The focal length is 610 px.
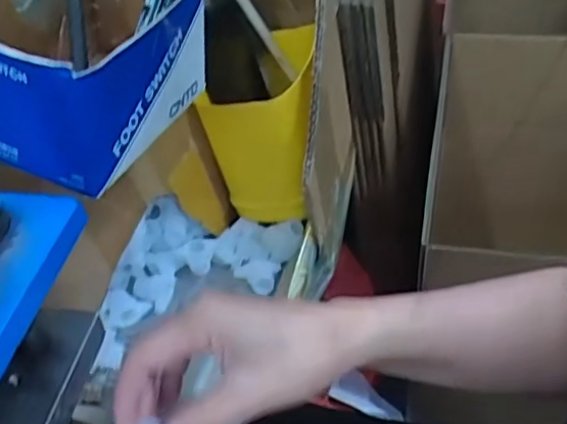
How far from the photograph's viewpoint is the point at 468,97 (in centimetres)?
109.1

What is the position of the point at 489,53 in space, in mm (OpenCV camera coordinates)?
(347, -266, 1019)

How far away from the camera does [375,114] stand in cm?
88.4

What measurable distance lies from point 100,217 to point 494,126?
892 millimetres

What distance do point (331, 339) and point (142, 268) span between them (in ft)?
0.86

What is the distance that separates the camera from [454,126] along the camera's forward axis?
3.745 ft

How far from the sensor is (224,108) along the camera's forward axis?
495 millimetres

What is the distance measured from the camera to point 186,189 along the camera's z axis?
0.55 meters

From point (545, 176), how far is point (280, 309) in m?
1.02

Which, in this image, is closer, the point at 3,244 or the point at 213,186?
the point at 3,244

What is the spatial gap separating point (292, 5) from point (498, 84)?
2.027 ft

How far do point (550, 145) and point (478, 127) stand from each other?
0.15 metres

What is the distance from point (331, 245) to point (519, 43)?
2.185 ft

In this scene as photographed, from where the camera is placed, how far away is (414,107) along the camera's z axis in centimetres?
125.3

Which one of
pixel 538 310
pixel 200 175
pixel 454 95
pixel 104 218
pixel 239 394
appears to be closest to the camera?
pixel 239 394

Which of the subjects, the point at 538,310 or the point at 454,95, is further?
the point at 454,95

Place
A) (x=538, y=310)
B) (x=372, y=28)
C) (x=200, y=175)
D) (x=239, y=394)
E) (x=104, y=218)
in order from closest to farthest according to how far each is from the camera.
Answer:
(x=239, y=394), (x=538, y=310), (x=104, y=218), (x=200, y=175), (x=372, y=28)

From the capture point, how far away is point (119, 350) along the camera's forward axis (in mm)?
474

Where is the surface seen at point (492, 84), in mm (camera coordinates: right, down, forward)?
(368, -224, 1066)

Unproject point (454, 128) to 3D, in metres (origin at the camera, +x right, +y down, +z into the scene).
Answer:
(0.322, -0.158, 1.145)

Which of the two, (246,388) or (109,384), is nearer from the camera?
(246,388)

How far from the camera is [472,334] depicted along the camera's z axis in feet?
1.22

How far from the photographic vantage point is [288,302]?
0.33 metres
